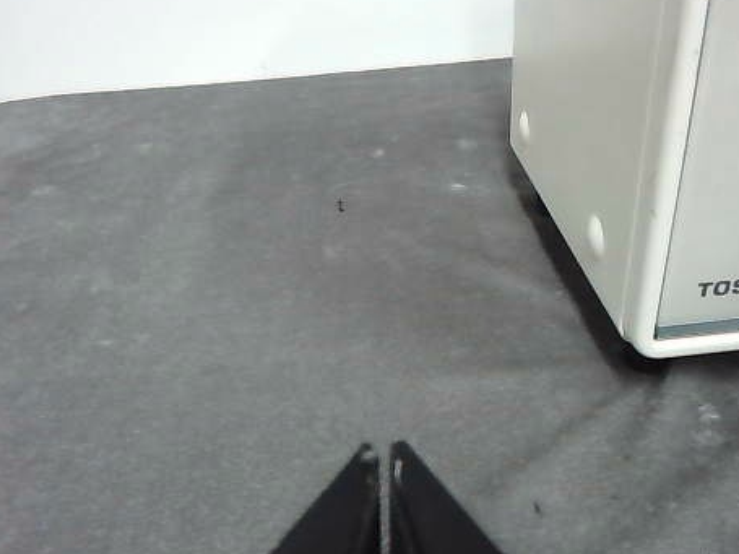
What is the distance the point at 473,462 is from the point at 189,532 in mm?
104

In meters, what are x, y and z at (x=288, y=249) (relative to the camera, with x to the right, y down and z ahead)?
(-0.046, -0.016, 0.416)

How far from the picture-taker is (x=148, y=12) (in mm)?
647

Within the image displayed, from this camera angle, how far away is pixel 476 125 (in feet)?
1.813

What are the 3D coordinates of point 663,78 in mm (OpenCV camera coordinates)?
(89, -60, 223)

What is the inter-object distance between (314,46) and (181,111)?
0.134m

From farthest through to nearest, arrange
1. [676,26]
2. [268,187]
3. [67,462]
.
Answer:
[268,187] → [67,462] → [676,26]

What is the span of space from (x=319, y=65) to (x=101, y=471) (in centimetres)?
48.2

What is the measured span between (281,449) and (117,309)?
0.140 m

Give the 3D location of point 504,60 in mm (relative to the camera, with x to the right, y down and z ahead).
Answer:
(124, -198, 678)

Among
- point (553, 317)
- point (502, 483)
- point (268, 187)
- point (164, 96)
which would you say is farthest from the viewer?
point (164, 96)

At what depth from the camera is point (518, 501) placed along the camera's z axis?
255mm

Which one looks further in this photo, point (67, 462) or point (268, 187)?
point (268, 187)

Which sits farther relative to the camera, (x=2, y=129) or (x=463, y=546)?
(x=2, y=129)

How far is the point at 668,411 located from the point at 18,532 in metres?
0.243

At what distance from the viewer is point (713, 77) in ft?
0.716

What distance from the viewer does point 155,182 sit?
50.7 cm

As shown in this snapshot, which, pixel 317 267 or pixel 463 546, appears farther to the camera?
pixel 317 267

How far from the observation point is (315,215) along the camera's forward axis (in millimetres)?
449

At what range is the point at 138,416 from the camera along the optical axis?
0.307 m

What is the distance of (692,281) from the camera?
0.260 metres

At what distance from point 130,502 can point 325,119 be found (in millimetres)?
384

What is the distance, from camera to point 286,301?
1.221 feet
